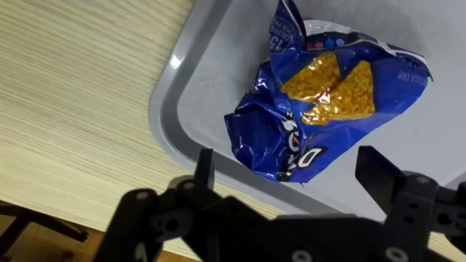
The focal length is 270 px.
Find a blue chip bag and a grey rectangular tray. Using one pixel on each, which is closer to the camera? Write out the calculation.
Blue chip bag: at (340, 81), depth ~ 14.9 cm
Grey rectangular tray: at (220, 50), depth ~ 19.8 cm
Comparison: 14.9 < 19.8
Closer to the camera: blue chip bag
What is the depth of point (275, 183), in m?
0.268
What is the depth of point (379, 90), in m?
0.161
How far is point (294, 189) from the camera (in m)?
0.275
